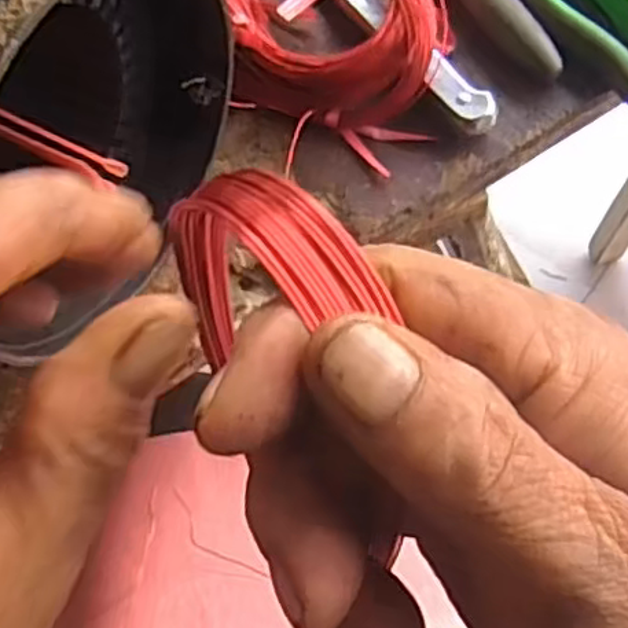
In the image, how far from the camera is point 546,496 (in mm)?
143

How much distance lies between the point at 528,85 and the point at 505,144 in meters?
0.033

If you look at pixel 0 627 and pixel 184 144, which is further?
pixel 184 144

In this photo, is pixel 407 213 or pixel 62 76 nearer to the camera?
pixel 62 76

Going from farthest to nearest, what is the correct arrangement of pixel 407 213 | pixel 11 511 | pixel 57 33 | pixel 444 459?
pixel 407 213 → pixel 57 33 → pixel 11 511 → pixel 444 459

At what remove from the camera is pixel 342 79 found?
41.4cm

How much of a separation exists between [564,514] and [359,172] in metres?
0.297

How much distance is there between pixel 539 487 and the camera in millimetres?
143

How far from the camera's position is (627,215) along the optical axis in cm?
92.7

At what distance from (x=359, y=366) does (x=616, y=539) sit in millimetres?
56

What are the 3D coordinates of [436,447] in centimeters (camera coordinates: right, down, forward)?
(2.1, 2.3, 14.2)

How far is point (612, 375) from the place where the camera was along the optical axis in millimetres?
154

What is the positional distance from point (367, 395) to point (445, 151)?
0.970 feet

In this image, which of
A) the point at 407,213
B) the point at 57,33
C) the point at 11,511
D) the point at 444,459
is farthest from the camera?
the point at 407,213

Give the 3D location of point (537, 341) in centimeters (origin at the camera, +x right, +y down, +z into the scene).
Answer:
(4.3, 0.5, 15.6)

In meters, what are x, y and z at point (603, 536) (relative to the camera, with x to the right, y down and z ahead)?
(0.052, 0.040, 0.144)

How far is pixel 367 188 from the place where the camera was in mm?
416

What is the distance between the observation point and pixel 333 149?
424mm

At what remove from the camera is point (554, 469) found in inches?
5.73

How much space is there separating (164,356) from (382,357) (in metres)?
0.046

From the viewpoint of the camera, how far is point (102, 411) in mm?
165

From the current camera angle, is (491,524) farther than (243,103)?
No
